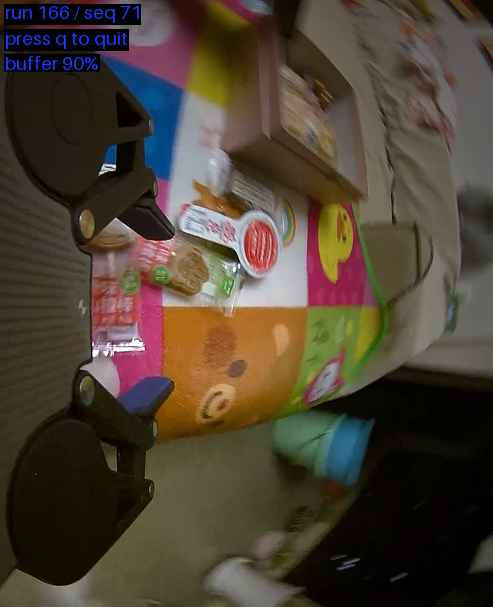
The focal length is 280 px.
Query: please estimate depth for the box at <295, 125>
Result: 239 mm
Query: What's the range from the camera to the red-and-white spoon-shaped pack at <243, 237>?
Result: 238 mm
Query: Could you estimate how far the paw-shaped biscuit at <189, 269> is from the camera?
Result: 207 mm
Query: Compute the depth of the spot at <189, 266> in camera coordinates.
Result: 207 mm
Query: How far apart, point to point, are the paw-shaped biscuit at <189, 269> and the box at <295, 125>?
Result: 184 mm
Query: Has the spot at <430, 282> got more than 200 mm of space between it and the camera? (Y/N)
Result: Y
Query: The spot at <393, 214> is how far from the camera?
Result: 930 mm
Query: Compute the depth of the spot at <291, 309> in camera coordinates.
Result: 320 mm
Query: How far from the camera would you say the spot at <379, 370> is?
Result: 455 mm
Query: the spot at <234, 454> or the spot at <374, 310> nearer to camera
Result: the spot at <374, 310>
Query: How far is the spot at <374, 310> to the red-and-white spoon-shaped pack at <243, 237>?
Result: 344 mm
